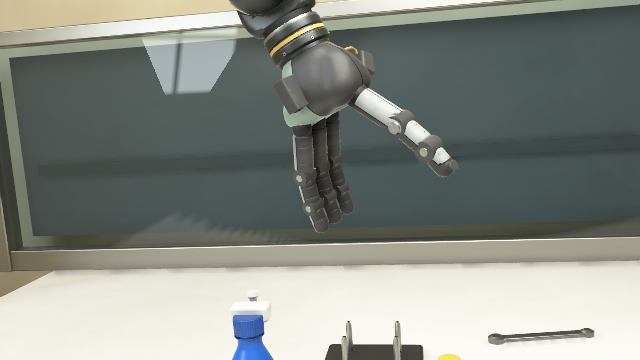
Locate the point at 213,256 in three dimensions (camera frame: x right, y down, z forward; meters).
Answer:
(-0.283, 0.203, 1.567)

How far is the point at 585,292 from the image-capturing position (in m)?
1.211

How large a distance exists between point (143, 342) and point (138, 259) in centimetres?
53.4

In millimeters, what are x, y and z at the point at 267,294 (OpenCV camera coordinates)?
(-118, 258, 1330)

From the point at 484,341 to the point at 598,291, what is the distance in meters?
0.357

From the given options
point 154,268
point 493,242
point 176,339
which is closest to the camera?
point 176,339

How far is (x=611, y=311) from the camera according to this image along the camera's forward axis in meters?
1.104

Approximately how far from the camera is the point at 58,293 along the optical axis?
4.721 ft

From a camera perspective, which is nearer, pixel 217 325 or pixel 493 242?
pixel 217 325

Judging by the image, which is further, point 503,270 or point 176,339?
point 503,270

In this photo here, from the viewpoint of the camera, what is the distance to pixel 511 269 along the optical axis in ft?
4.574

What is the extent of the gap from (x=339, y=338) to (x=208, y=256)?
611 mm

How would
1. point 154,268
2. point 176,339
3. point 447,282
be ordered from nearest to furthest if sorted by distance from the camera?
point 176,339 < point 447,282 < point 154,268

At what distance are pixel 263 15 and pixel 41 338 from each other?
906mm

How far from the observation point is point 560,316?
1096mm

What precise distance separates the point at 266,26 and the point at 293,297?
84.9cm

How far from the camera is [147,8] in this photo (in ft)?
5.684

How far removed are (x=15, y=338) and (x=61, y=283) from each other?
367 mm

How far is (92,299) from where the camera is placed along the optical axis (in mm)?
1376

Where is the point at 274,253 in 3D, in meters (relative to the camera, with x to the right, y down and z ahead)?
(-0.119, 0.192, 1.538)

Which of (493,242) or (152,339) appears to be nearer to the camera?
(152,339)

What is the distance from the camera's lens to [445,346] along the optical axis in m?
1.000

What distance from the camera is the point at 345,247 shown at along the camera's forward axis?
1.505 meters
